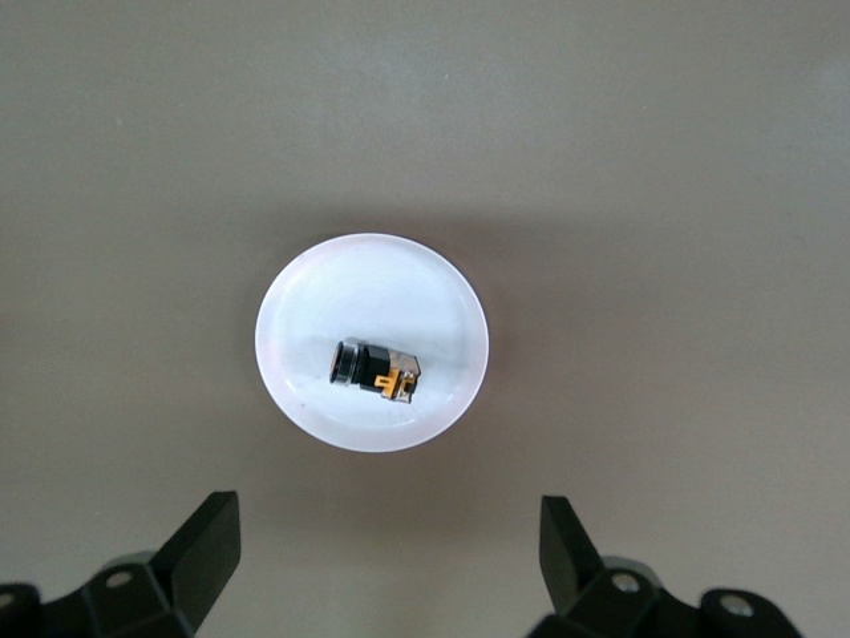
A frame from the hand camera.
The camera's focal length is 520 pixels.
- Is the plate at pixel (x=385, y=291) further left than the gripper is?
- yes
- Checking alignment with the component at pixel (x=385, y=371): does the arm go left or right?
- left
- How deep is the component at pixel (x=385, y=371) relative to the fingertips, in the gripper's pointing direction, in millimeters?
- about 234 mm
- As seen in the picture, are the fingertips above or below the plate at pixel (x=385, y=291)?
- below
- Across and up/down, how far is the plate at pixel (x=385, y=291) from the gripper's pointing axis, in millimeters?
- left by 21 mm, then up by 54 mm
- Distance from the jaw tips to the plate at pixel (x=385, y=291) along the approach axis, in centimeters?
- about 26 cm
